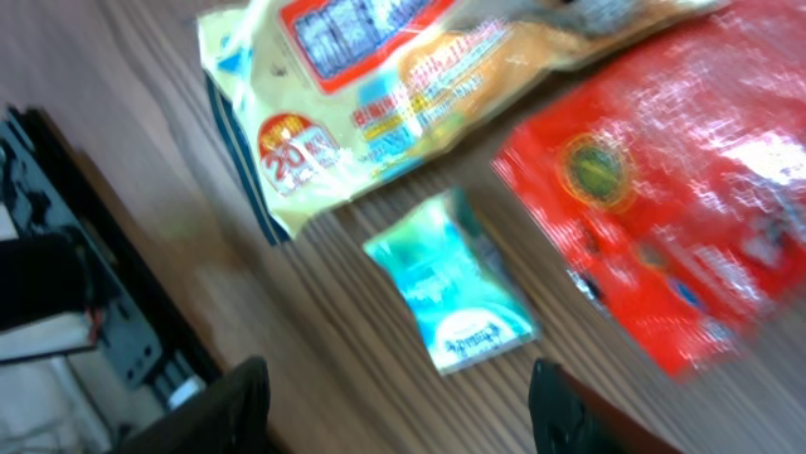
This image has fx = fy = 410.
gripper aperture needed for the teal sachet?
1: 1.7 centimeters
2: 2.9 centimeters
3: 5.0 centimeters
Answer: 3
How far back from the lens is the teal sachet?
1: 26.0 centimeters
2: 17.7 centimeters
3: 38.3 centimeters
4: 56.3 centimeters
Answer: 2
